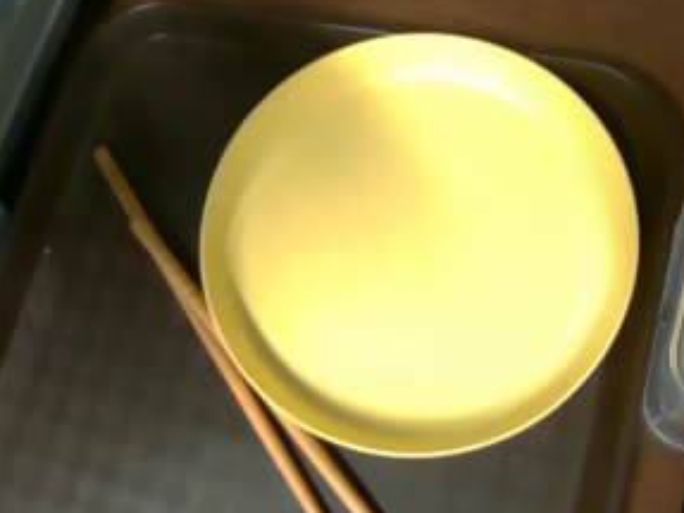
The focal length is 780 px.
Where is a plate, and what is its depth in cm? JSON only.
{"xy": [420, 227], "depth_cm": 34.9}
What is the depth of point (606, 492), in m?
0.300
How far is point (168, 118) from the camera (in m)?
0.397
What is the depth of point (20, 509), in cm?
35.7
